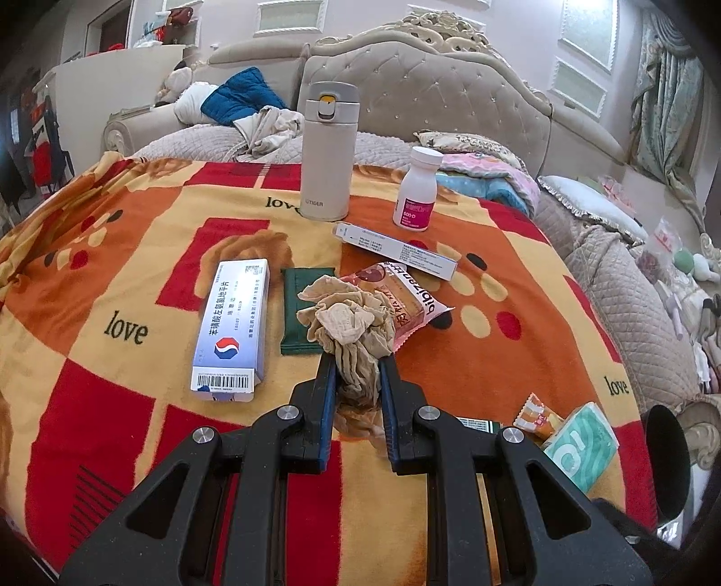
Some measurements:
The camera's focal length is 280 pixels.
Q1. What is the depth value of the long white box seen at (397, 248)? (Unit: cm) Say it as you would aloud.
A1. twenty-six centimetres

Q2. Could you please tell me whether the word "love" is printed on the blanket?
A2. Yes, the word "love" is printed on the blanket.

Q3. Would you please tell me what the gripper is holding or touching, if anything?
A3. The gripper appears to be holding a crumpled, beige, cloth-like or paper-like bundle between its jaws.

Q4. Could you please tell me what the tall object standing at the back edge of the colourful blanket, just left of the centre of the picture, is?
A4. It is a pale thermos-style bottle with a lid.

